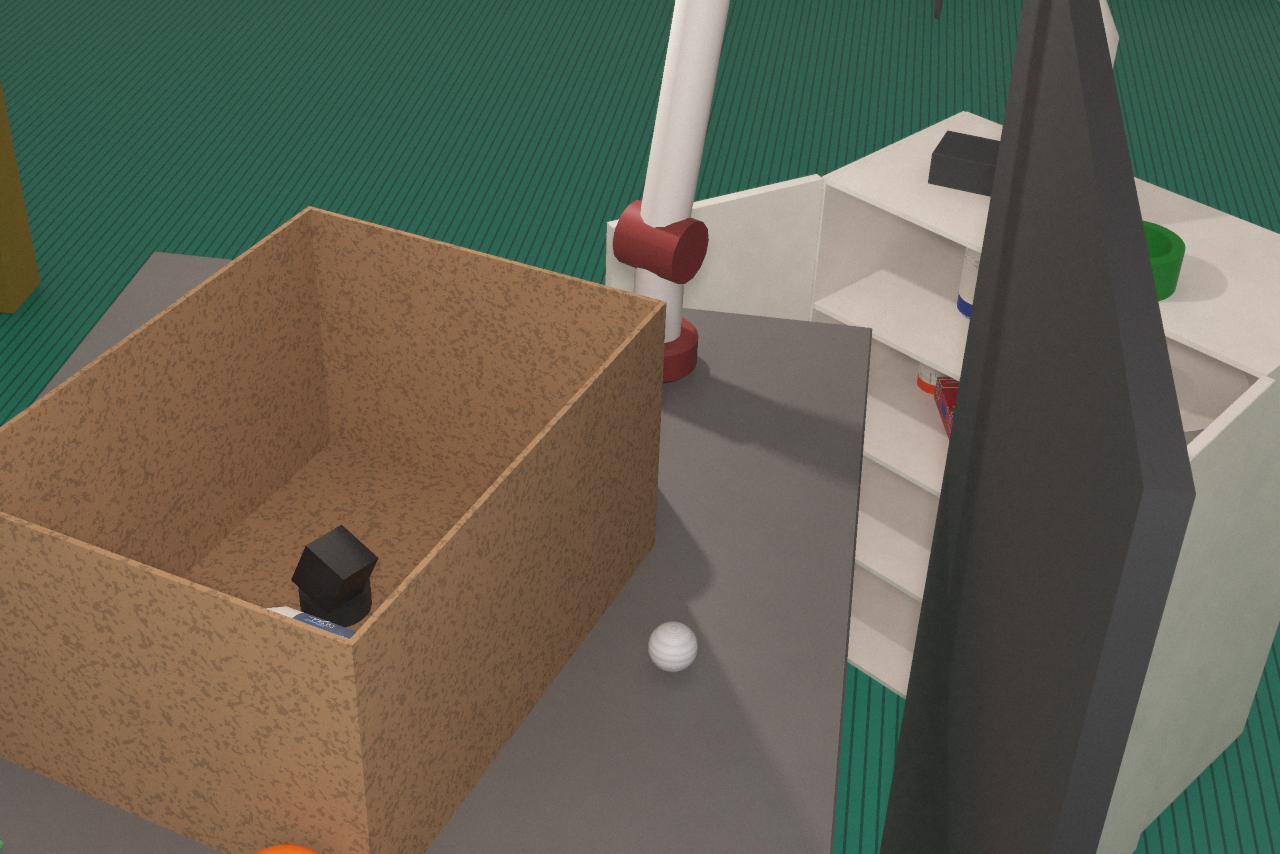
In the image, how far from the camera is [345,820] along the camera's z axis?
0.974m

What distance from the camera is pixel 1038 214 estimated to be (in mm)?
1122

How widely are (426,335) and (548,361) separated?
0.106 meters

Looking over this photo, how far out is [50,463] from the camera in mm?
1084

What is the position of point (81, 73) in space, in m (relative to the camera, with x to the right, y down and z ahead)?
(-1.305, -0.826, 3.939)

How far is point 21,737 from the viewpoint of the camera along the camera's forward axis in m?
1.084

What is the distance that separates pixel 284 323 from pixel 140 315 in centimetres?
33.4

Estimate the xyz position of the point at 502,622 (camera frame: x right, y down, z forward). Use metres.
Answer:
(-0.087, 0.124, 1.069)

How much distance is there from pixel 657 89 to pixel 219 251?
1.194 m

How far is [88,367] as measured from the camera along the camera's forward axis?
1.095m

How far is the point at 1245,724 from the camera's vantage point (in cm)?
230.4

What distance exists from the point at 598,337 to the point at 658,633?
0.716 feet

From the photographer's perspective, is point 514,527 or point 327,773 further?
point 514,527

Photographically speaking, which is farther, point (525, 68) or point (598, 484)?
point (525, 68)

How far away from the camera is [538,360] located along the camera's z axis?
126.1 cm

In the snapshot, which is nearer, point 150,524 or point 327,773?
point 327,773

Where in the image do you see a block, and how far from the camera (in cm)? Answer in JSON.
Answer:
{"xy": [334, 568], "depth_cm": 117.6}

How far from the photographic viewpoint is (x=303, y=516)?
1323 mm
